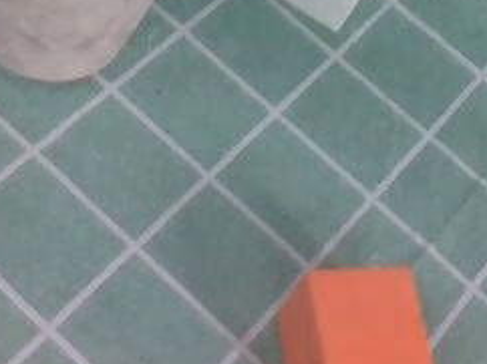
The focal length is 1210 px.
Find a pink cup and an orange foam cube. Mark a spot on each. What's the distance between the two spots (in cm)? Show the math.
Pink cup: at (53, 21), depth ≈ 41.1 cm
Orange foam cube: at (353, 332), depth ≈ 39.3 cm
Difference in the image plane ≈ 14.2 cm
Depth difference = 41.1 - 39.3 = 1.8 cm
Total distance = √(difference in the image plane² + depth difference²) = √(14.2² + 1.8²) = 14.3 cm
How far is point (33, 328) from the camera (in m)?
0.403
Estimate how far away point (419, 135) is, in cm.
49.6
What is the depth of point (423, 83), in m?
0.512
